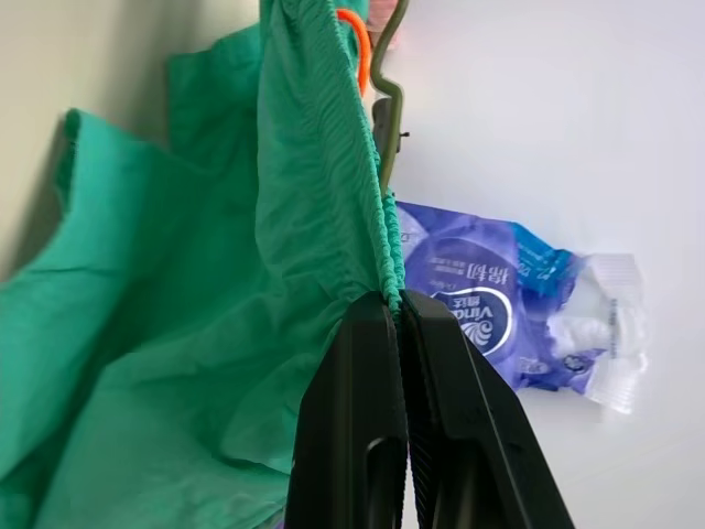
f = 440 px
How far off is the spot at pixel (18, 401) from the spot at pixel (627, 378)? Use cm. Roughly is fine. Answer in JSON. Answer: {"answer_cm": 64}
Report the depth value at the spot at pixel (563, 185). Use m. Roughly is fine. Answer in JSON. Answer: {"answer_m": 0.67}
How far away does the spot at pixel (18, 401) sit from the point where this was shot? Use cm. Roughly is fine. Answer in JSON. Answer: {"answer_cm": 17}
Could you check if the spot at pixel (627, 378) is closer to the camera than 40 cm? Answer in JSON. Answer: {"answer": false}
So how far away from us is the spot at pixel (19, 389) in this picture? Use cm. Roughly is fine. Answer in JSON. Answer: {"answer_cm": 17}
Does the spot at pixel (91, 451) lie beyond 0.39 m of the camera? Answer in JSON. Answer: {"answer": false}
